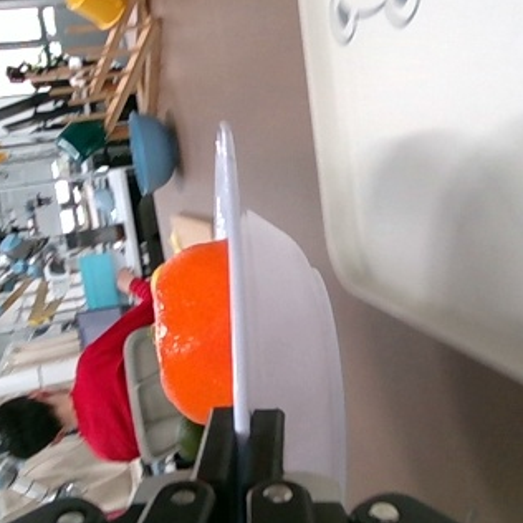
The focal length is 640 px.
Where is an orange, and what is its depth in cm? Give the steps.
Position in the image: (192, 292)
Opposite edges: (188, 249), (198, 422)
Span in the image = √((198 − 188)² + (422 − 249)²) = 173 px
Real span ≈ 6.5 cm
Distance = focal length × real span / span in the image = 640 × 6.5 / 173 = 24.0 cm
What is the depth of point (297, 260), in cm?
21.6
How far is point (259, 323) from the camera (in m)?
0.19
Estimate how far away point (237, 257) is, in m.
0.18
